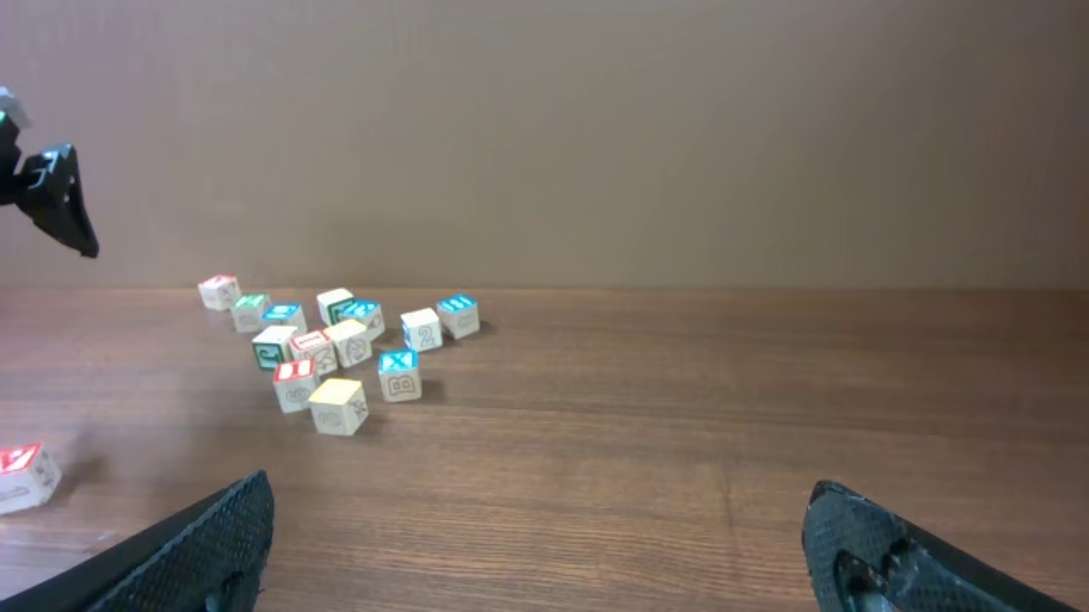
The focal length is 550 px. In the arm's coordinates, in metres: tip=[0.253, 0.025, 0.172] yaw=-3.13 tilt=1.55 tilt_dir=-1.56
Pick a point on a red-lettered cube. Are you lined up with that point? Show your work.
Red-lettered cube: pixel (296, 373)
Where the gripper would land if lowered straight down: below the picture
Error right in the picture ~ -0.201 m
Error up in the picture ~ 0.301 m
Picture right, in the arm's axes = (cos(yaw), sin(yaw)) = (cos(-3.13), sin(-3.13)) = (-1.000, -0.012)
Picture up, in the arm's axes = (-sin(yaw), cos(yaw)) = (0.012, -1.000)
Move = error right * picture right + error up * picture up = -0.201 * (-1.000, -0.012) + 0.301 * (0.012, -1.000) = (0.205, -0.299) m
New position = tip + move = (0.253, 0.025) + (0.205, -0.299) = (0.458, -0.274) m
Length of the move = sqrt(0.205**2 + (-0.299)**2) = 0.363 m
Lined up (within 0.02 m)? 0.363 >= 0.02, so no
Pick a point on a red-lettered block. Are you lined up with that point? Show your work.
Red-lettered block: pixel (28, 468)
Where the gripper would land if lowered straight down: below the picture
Error right in the picture ~ -0.333 m
Error up in the picture ~ 0.198 m
Picture right, in the arm's axes = (cos(yaw), sin(yaw)) = (cos(-3.13), sin(-3.13)) = (-1.000, -0.012)
Picture up, in the arm's axes = (-sin(yaw), cos(yaw)) = (0.012, -1.000)
Move = error right * picture right + error up * picture up = -0.333 * (-1.000, -0.012) + 0.198 * (0.012, -1.000) = (0.335, -0.194) m
New position = tip + move = (0.253, 0.025) + (0.335, -0.194) = (0.588, -0.169) m
Length of the move = sqrt(0.335**2 + (-0.194)**2) = 0.387 m
Lined up (within 0.02 m)? 0.387 >= 0.02, so no
